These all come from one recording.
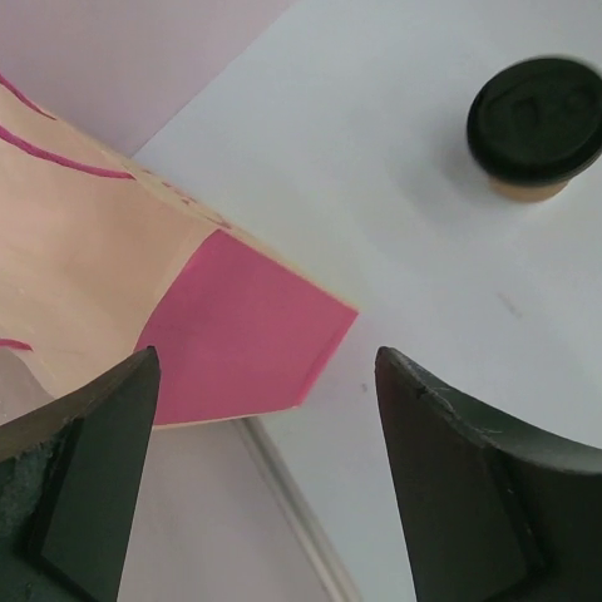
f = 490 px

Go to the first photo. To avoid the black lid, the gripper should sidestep left.
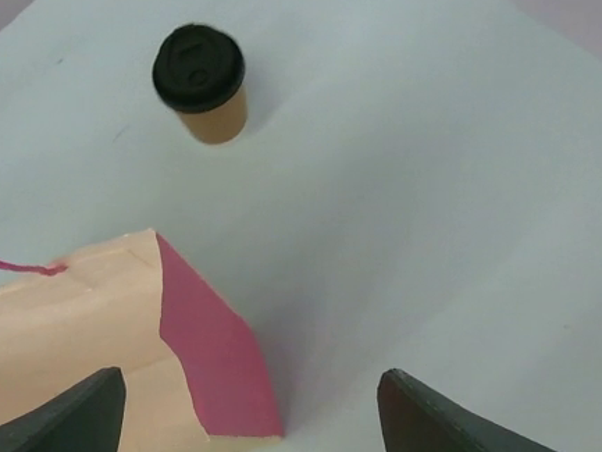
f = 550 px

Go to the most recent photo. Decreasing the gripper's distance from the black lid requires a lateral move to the left.
